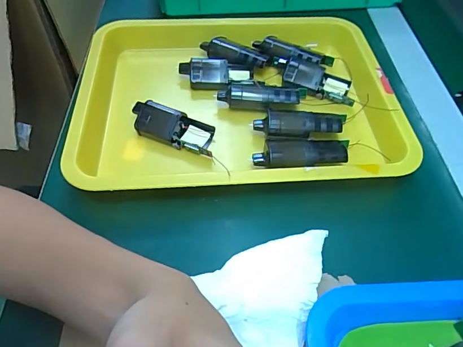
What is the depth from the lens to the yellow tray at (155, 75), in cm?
40.8
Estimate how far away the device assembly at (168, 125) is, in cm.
38.7
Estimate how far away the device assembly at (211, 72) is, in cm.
43.3
